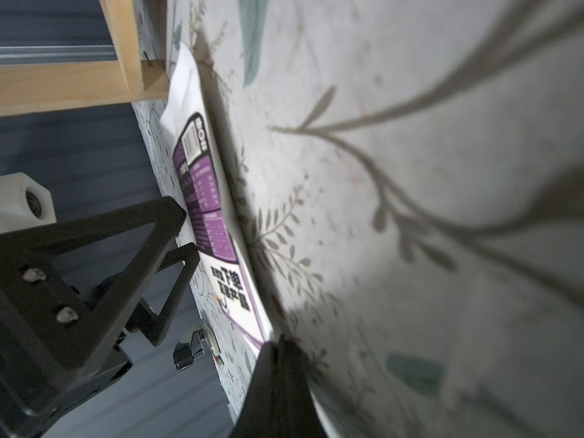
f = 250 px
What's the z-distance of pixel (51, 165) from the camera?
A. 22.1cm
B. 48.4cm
B
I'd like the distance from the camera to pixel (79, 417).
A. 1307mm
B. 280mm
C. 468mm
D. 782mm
C
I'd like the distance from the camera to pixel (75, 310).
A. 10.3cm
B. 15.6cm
A
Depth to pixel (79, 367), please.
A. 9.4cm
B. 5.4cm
A
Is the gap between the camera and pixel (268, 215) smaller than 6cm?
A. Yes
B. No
B
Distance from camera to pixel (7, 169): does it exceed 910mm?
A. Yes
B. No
B
